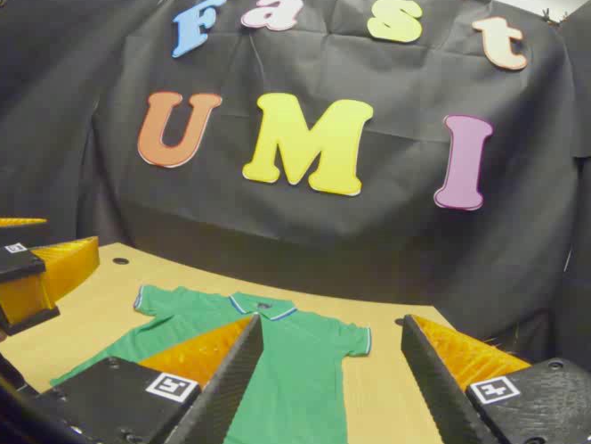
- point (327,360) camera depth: 0.501m
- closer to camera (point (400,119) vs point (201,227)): Point (400,119)
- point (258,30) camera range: 0.816m
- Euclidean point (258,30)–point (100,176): 0.856m
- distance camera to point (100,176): 0.897m
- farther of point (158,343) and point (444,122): Point (444,122)
